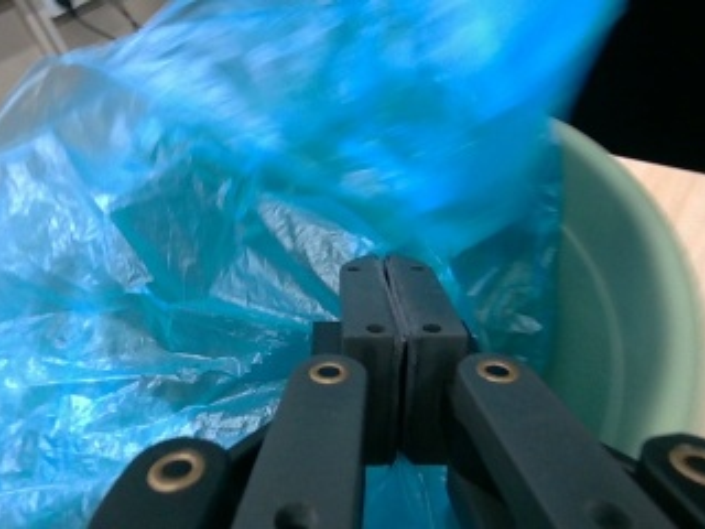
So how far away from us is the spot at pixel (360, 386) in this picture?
70 millimetres.

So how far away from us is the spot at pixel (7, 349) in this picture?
171 millimetres.

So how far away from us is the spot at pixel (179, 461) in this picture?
59 millimetres.

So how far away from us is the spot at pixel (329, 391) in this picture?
69 millimetres.

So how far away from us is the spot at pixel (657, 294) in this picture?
126 millimetres.

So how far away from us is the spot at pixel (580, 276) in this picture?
170 millimetres.

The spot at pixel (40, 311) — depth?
175 millimetres.

